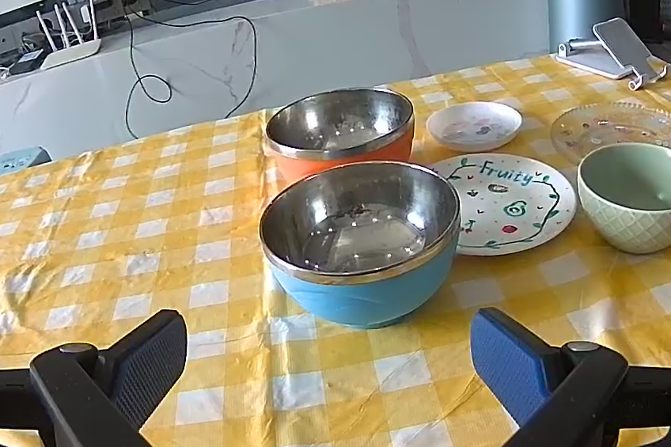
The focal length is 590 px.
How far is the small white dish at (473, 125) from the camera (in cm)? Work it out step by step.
Real span: about 10.0 cm
Opposite edges: (427, 130), (522, 123)
Span in pixels = sqrt((522 - 427)^2 + (130 - 123)^2) = 95 px
Depth = focal length * real span / span in pixels = 590 * 10.0 / 95 = 62.1 cm
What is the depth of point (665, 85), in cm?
62.9
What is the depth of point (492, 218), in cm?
45.6
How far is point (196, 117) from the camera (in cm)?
180.1
